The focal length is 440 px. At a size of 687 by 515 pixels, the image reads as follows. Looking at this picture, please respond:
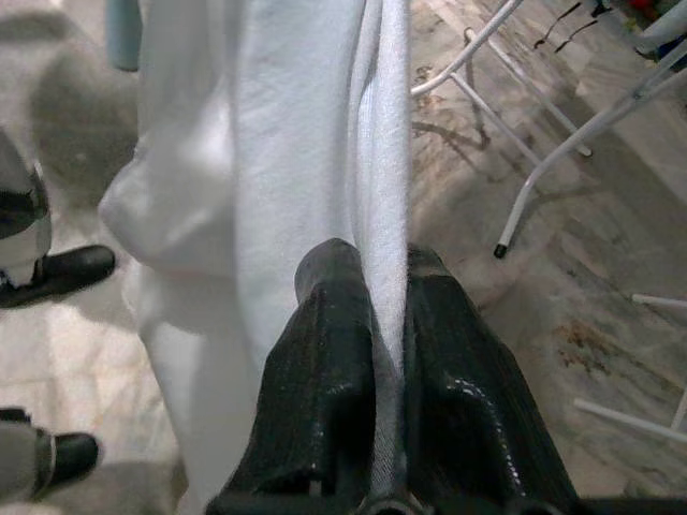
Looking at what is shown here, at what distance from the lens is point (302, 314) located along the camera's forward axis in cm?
6.7

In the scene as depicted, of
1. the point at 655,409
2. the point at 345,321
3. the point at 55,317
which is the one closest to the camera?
the point at 345,321

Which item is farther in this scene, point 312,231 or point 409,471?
point 312,231

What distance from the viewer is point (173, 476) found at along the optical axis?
0.692m

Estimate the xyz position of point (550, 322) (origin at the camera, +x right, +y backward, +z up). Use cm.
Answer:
(48.6, -102.0, -16.6)

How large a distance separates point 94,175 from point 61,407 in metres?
0.412

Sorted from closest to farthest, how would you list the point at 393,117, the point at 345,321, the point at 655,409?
the point at 345,321
the point at 393,117
the point at 655,409

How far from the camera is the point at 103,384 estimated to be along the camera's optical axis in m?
0.694

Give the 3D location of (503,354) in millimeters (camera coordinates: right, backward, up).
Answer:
(23, -62, -15)

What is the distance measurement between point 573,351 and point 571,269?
214 millimetres

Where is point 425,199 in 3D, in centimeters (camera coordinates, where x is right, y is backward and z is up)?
(19.5, -103.2, 12.5)

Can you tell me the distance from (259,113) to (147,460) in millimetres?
739

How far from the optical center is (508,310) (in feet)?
3.254

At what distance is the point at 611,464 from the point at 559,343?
27.0cm

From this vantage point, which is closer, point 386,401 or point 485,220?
point 386,401

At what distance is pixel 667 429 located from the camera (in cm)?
83.6

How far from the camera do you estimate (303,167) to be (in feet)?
0.348

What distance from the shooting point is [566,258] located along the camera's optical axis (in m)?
1.116

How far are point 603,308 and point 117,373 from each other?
3.597 ft

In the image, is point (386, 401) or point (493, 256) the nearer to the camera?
point (386, 401)

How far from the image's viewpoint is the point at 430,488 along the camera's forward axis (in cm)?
6.1

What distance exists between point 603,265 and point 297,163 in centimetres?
126.2

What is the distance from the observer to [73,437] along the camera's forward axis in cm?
65.7
